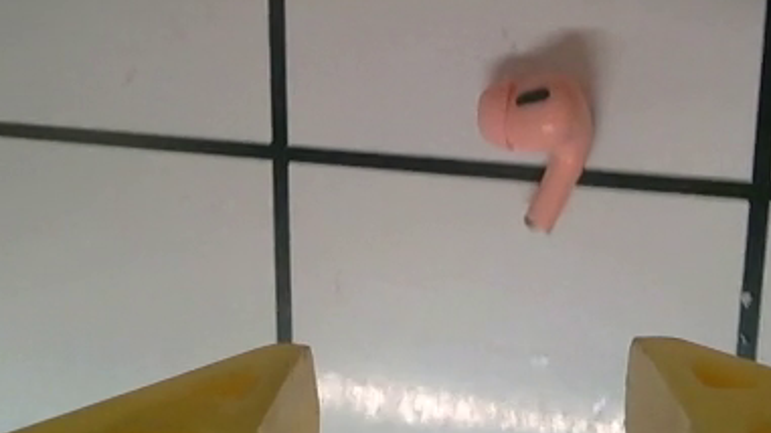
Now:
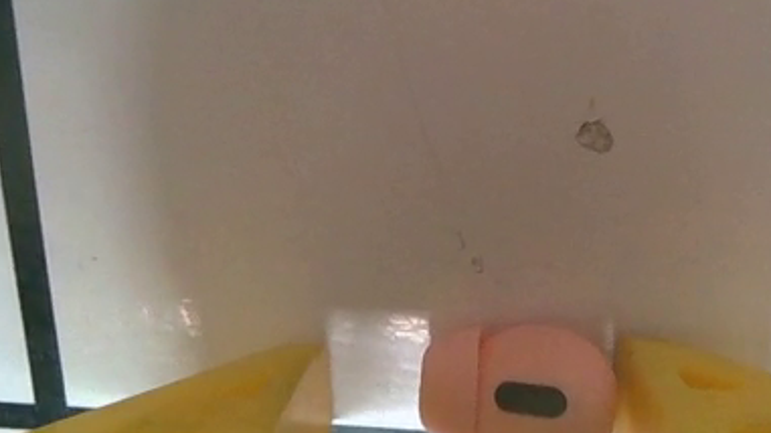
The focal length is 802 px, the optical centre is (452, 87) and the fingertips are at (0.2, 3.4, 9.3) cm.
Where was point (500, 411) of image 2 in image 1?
[520, 107]
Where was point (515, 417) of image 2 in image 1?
[527, 107]
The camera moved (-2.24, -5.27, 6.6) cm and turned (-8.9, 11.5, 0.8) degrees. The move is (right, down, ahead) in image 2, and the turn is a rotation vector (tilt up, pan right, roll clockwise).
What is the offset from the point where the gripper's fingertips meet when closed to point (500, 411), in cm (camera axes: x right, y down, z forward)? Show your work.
In image 1: (520, 107)
Lens distortion: small
Without the rotation = (520, 107) rotated by (8.9, -11.5, -0.8) degrees = (357, -19)
Shift in y = -19 - 411 = -430 px
Pixels from centre = -19 - 87 = -106 px
Depth = (focal length × move down - pixels from centre × move ahead) / shift = (802 × (-5.27) - (-106) × 6.6) / (-430) = (-4226.54 - (-699.6)) / (-430) = -3526.94 / (-430) = 8.2 cm
Right of the camera = (x - centre x) × depth / focal length = (500 - 452) × 8.2 / 802 = 0.5 cm
Down from the camera = (y - centre y) × depth / focal length = (411 - 87) × 8.2 / 802 = 3.3 cm
Offset = (right, down, depth) - fingertips = (0.5, 3.3, 8.2) - (0.2, 3.4, 9.3) = (0.3, -0.1, -1.1) cm
Would the fingertips close on that exact spot? yes
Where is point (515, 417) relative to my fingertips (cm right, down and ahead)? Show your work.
In image 1: (527, 107)
Lens distortion: small
Without the rotation = (527, 107) rotated by (8.9, -11.5, -0.8) degrees = (364, -19)
Shift in y = -19 - 417 = -436 px
Pixels from centre = -19 - 87 = -106 px
Depth = (focal length × move down - pixels from centre × move ahead) / shift = (802 × (-5.27) - (-106) × 6.6) / (-436) = (-4226.54 - (-699.6)) / (-436) = -3526.94 / (-436) = 8.1 cm
Right of the camera = (x - centre x) × depth / focal length = (515 - 452) × 8.1 / 802 = 0.6 cm
Down from the camera = (y - centre y) × depth / focal length = (417 - 87) × 8.1 / 802 = 3.3 cm
Offset = (right, down, depth) - fingertips = (0.6, 3.3, 8.1) - (0.2, 3.4, 9.3) = (0.4, -0.1, -1.2) cm
Would the fingertips close on that exact spot? yes
